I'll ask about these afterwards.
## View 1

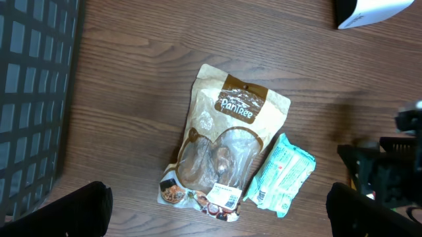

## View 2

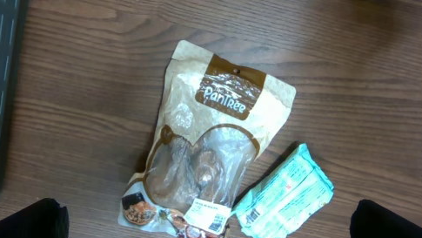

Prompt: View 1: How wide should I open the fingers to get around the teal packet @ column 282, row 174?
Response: 7.3 cm

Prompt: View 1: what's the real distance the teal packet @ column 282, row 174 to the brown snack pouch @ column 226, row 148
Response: 9.9 cm

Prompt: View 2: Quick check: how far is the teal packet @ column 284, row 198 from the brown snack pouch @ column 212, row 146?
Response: 10.9 cm

